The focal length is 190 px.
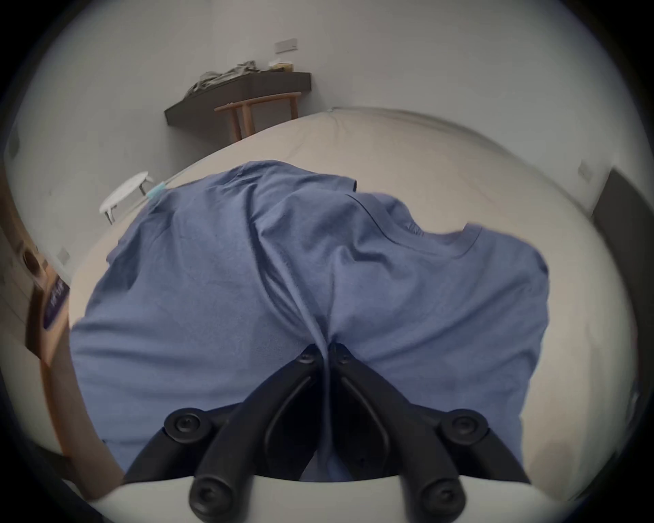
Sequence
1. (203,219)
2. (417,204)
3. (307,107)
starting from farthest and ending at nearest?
(307,107) > (417,204) > (203,219)

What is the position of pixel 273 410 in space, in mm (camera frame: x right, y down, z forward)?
(-19, 52, 53)

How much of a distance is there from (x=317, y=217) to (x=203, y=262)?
0.11 metres

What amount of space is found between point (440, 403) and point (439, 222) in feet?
0.63

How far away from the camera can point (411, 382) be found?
10.0 cm

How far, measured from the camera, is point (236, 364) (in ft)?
0.34

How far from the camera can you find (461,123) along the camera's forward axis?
753mm

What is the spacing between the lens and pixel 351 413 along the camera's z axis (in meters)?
0.07

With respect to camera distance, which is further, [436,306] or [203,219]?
[203,219]

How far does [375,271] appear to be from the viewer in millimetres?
137

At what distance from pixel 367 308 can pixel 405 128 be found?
724 mm

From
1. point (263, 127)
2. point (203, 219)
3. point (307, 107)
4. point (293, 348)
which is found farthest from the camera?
point (263, 127)

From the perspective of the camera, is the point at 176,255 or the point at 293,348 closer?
the point at 293,348

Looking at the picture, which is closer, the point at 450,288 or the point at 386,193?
the point at 450,288

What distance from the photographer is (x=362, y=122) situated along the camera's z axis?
1.911 feet

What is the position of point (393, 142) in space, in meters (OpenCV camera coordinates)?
(0.166, -0.303, 0.411)

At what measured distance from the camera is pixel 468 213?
221 millimetres

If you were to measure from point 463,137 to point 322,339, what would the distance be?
1.02m

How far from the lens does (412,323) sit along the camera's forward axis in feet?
0.39

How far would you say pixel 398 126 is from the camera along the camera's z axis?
0.58 m

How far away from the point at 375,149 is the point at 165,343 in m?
0.46

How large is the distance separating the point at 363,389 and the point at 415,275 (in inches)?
3.72

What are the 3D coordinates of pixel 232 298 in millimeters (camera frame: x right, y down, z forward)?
(-70, 27, 130)
